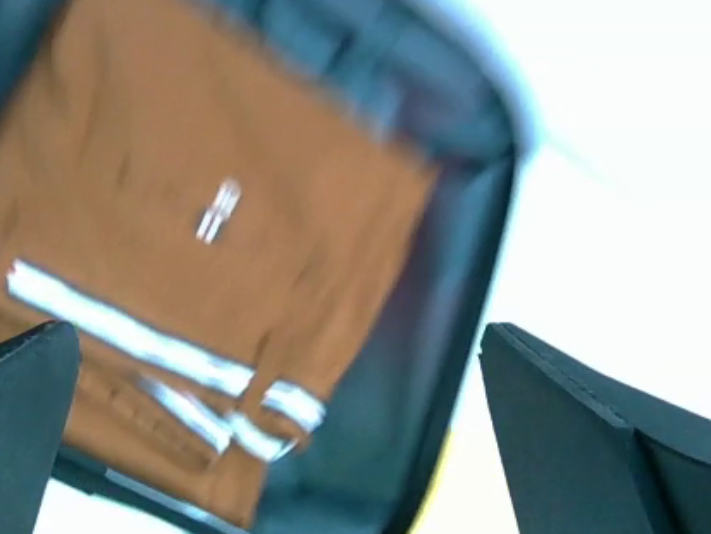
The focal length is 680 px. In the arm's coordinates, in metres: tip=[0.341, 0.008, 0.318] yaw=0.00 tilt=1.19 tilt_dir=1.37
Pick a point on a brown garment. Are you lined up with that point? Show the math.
Brown garment: at (148, 105)
Spot straight below the gripper: (101, 397)
Error right in the picture ≈ 0.017 m
Error up in the picture ≈ 0.173 m
Picture right, in the arm's axes = (cos(yaw), sin(yaw)) = (cos(0.00), sin(0.00)) = (1.000, 0.000)
Picture up, in the arm's axes = (-sin(yaw), cos(yaw)) = (0.000, 1.000)
Move = error right × picture right + error up × picture up = 0.017 × (1.000, 0.000) + 0.173 × (0.000, 1.000) = (0.017, 0.173) m
New position = tip + move = (0.341, 0.008) + (0.017, 0.173) = (0.358, 0.181) m
Distance to move = √(0.017² + 0.173²) = 0.174 m
Lined up (within 0.02 m)? 0.174 ≥ 0.02, so no
